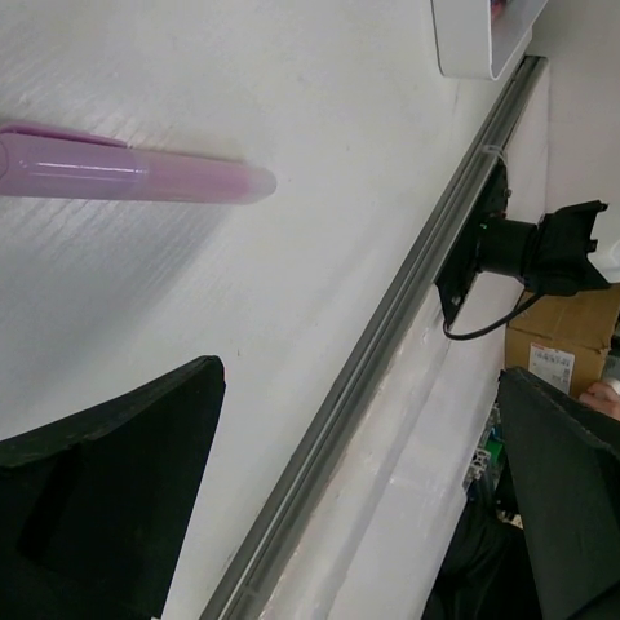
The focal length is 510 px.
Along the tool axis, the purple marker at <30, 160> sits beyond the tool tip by 0.047 m.
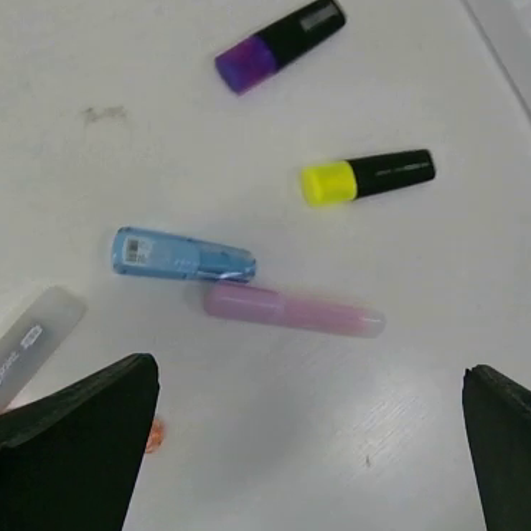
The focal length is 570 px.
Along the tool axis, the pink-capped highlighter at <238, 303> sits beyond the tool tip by 0.135 m.
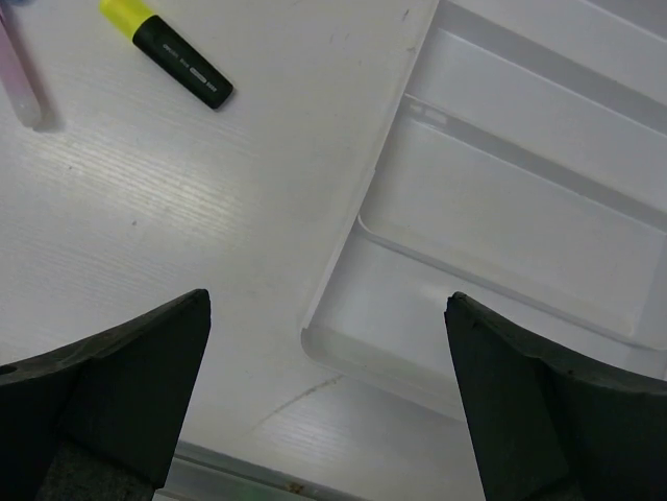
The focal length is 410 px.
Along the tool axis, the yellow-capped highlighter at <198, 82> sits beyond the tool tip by 0.199 m.
